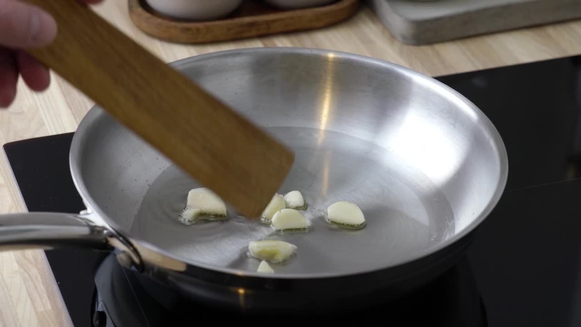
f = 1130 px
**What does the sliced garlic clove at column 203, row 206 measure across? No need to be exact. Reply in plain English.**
Measured across, the sliced garlic clove at column 203, row 206 comes to 20 millimetres.

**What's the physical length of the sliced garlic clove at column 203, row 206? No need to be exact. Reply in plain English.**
End to end, the sliced garlic clove at column 203, row 206 spans about 29 millimetres.

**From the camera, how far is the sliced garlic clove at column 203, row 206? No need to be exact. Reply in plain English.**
In camera coordinates, the sliced garlic clove at column 203, row 206 has a depth of 709 millimetres.

